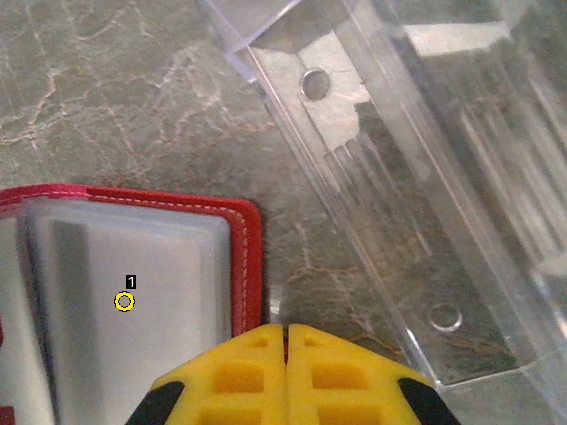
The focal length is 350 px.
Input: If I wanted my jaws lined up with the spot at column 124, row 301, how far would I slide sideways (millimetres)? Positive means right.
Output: -49
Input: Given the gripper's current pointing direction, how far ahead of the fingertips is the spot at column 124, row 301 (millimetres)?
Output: 13
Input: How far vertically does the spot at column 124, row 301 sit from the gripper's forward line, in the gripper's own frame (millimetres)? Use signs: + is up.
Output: +2
